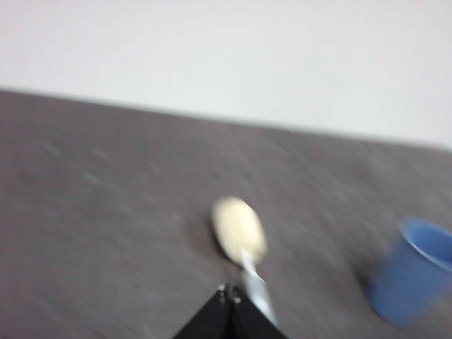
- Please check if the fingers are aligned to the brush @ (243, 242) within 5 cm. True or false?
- False
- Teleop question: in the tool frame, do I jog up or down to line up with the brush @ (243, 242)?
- Down
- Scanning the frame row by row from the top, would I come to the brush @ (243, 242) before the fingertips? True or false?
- True
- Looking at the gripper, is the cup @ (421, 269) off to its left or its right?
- Right
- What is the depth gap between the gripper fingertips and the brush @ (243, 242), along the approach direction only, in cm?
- Approximately 34.7 cm
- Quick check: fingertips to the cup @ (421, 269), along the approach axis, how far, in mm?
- Approximately 289 mm
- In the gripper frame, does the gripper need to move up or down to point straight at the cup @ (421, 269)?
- Down
